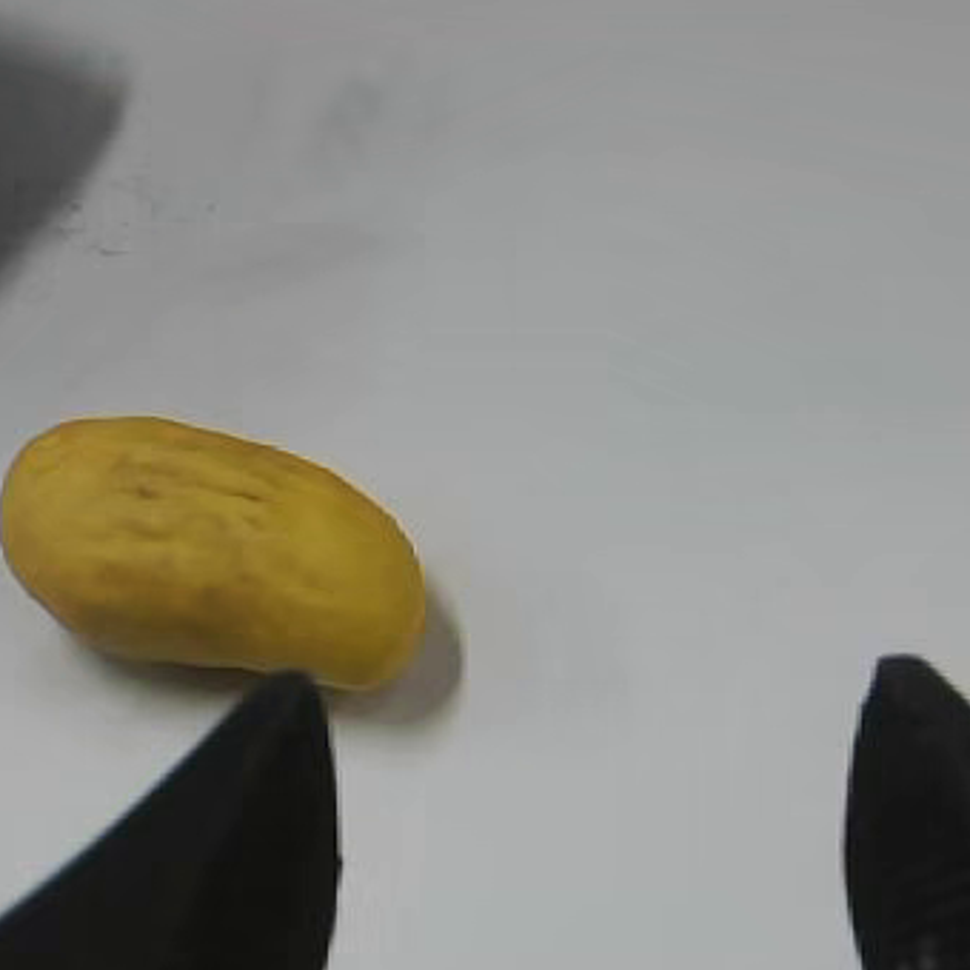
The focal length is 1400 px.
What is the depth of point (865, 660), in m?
0.367
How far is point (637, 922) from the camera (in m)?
0.326
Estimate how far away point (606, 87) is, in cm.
50.4
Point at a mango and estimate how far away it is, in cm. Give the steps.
Pixel: (181, 543)
Edges: (198, 665), (227, 436)
Span in pixels = sqrt((227 - 198)**2 + (665 - 436)**2) = 231 px
Actual span ~ 5.7 cm
Distance = focal length * actual span / span in pixels = 1400 * 5.7 / 231 = 34.5 cm
